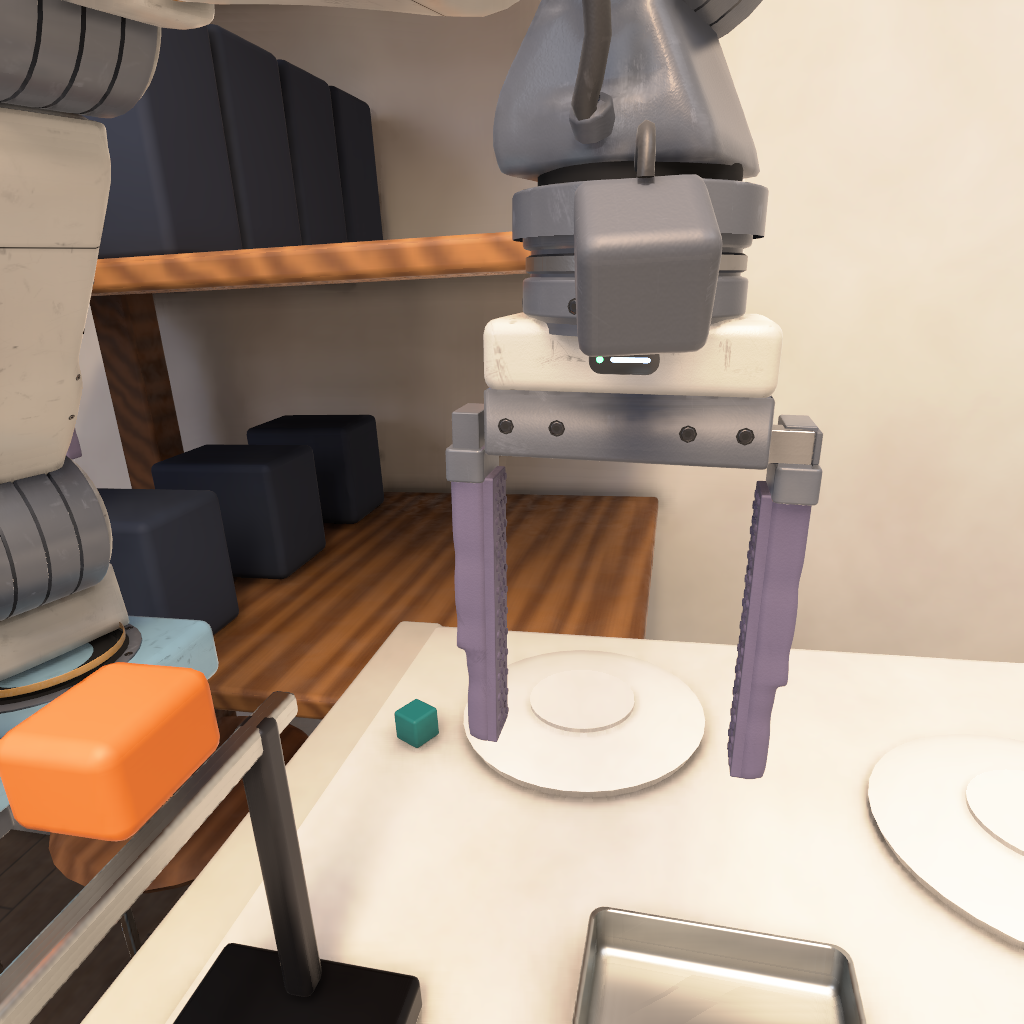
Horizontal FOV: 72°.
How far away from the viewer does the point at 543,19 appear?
17.2cm

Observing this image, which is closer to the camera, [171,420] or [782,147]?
[782,147]

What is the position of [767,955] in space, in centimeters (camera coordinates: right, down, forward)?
(15.2, 26.3, 42.1)

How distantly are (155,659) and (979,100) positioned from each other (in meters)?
1.327

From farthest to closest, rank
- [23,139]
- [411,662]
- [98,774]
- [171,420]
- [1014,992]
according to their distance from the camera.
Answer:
[171,420] > [411,662] > [1014,992] > [23,139] > [98,774]

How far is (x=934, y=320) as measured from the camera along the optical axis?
1.173 metres

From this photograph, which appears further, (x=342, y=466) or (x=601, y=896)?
(x=342, y=466)

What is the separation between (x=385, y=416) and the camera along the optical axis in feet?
4.740

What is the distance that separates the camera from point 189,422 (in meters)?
1.552

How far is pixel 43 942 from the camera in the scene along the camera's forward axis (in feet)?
0.787

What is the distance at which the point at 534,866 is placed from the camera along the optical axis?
520 mm

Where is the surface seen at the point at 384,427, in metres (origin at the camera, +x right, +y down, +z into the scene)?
(-0.261, -0.173, 1.453)

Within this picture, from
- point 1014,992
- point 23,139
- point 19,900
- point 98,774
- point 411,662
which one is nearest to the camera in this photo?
point 98,774

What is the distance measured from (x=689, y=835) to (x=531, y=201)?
50.2 centimetres

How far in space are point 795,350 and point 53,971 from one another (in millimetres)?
1266

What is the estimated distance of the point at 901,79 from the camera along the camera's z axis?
42.52 inches

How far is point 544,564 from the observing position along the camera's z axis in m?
1.074

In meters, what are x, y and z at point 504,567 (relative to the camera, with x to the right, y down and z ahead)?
(-0.003, 0.020, 0.249)

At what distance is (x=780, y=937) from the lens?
0.416 m

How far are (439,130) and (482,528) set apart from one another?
1228mm

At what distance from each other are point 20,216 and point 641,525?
100.3 centimetres

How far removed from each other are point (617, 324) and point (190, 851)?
3.849 feet

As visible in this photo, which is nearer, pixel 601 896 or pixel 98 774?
pixel 98 774
